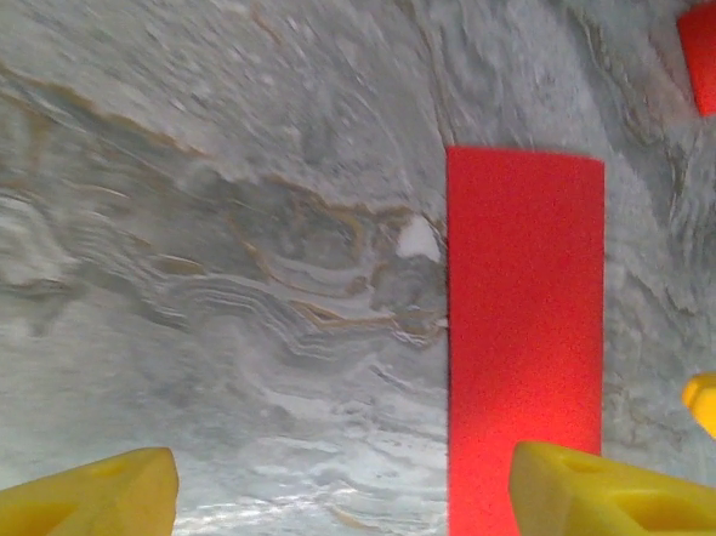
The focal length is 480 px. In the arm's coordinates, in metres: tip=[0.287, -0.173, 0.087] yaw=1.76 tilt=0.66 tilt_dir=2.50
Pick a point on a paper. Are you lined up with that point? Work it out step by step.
Paper: pixel (526, 364)
Where the gripper would land, going straight down: (229, 393)
Gap right in the image: about 0.144 m
Gap up in the image: about -0.002 m
Image right, in the arm's axes = (cos(yaw), sin(yaw)) = (cos(1.76), sin(1.76)) = (-0.188, 0.982)
Image up, in the arm's axes = (-sin(yaw), cos(yaw)) = (-0.982, -0.188)
Move = gap right * image right + gap up * image up = 0.144 * (-0.188, 0.982) + (-0.002) * (-0.982, -0.188) = (-0.025, 0.142) m
New position = tip + move = (0.287, -0.173) + (-0.025, 0.142) = (0.262, -0.031) m
Distance to move = sqrt((-0.025)^2 + 0.142^2) = 0.144 m
Lined up (within 0.02 m)? 0.144 >= 0.02, so no
